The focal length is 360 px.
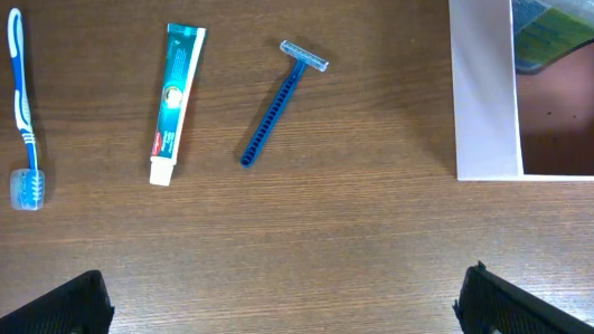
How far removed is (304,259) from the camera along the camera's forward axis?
31.4cm

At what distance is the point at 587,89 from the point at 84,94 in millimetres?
449

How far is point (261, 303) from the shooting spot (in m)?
0.312

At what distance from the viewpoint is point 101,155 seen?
0.323 metres

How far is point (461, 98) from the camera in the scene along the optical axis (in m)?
0.304

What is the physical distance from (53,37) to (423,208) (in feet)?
1.229

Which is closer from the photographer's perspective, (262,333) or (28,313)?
(28,313)

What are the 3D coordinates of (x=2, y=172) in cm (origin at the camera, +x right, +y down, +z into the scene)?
(-27.1, 0.5, 32.4)

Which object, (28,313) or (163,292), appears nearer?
(28,313)

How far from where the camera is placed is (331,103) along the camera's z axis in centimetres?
32.3

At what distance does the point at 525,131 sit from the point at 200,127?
0.284 m

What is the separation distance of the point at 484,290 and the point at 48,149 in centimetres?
36.4

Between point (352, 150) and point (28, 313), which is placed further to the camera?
point (352, 150)

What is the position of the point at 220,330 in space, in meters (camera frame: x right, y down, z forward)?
(-0.065, 0.140, 0.311)

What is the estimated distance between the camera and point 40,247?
31.8 cm

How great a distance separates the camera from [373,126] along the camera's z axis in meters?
0.321

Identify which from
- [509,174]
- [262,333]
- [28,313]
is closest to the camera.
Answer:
[28,313]

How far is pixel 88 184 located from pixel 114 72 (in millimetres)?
106

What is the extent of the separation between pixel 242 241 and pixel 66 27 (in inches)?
10.29

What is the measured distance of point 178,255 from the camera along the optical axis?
0.316 meters

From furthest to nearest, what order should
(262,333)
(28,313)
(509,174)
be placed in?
(262,333) → (509,174) → (28,313)

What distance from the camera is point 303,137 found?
1.054ft

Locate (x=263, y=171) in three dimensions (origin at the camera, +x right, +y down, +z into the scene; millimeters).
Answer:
(-30, 4, 320)
